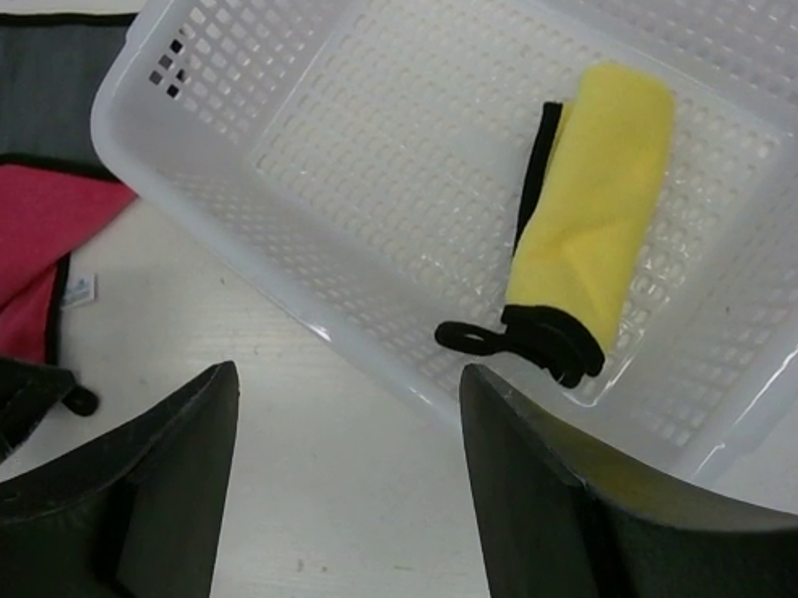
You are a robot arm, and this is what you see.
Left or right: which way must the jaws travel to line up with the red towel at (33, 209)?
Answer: Left
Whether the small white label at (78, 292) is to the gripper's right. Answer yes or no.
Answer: No
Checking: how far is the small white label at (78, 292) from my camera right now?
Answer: 45.4 cm
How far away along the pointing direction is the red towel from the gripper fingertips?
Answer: 26.8 cm
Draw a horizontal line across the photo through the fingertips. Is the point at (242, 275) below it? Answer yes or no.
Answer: No
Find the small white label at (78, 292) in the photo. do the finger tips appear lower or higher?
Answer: Lower
